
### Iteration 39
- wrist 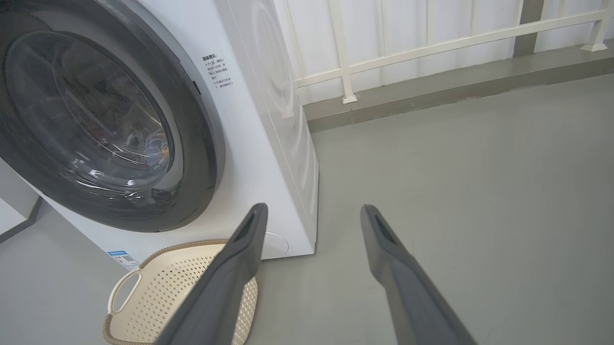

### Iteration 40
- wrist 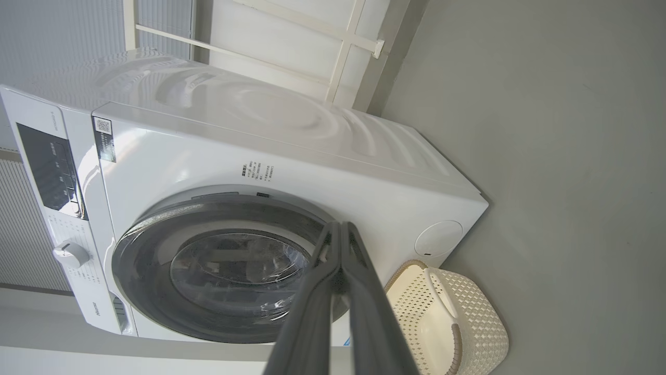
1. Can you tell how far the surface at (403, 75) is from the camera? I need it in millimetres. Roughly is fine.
Somewhere near 944 millimeters.
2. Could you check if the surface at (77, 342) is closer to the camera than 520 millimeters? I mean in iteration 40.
No.
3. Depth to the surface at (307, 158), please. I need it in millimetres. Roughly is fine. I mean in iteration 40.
It's about 392 millimeters away.
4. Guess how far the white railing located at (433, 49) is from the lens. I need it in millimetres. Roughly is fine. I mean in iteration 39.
Approximately 985 millimeters.
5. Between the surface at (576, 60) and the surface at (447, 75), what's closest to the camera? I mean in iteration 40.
Closer: the surface at (576, 60)
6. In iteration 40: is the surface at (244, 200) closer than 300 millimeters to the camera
No.
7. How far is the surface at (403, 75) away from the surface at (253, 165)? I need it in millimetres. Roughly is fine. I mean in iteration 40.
Estimated: 783 millimeters.
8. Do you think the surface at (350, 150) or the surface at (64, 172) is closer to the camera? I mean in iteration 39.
Pretty sure it's the surface at (64, 172).
